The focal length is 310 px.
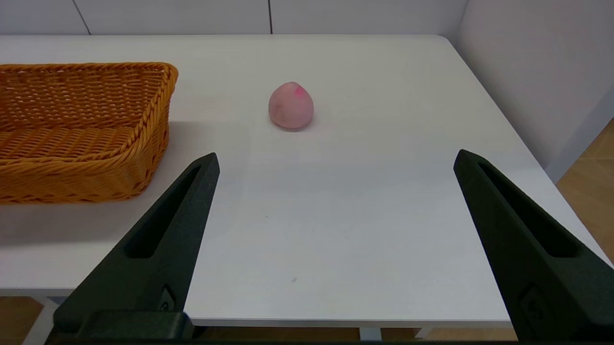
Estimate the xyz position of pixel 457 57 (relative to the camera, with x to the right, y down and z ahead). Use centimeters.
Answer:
(27.9, -21.7, 57.1)

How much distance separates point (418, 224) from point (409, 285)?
0.219 feet

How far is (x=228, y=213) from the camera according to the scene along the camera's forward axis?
309 mm

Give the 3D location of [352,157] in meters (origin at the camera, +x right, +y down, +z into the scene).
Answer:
(0.053, -0.020, 0.371)

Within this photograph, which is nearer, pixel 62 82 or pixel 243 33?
pixel 62 82

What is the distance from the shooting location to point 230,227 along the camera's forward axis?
29.8 cm

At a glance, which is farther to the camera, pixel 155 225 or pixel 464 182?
pixel 464 182

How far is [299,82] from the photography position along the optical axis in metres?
0.504

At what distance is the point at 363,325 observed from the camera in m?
0.238

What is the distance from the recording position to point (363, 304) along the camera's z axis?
24.3 centimetres

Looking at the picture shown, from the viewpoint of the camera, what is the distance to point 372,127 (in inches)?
16.30

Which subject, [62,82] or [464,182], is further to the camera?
[62,82]

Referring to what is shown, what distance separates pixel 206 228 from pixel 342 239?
0.129 metres

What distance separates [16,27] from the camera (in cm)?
65.2

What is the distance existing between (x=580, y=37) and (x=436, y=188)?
23.2 cm

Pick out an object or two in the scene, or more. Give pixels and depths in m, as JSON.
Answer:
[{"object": "basket", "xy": [81, 129], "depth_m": 0.399}, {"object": "peach", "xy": [290, 106], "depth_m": 0.394}]

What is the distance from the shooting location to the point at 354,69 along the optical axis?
537 millimetres

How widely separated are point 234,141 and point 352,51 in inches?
12.85
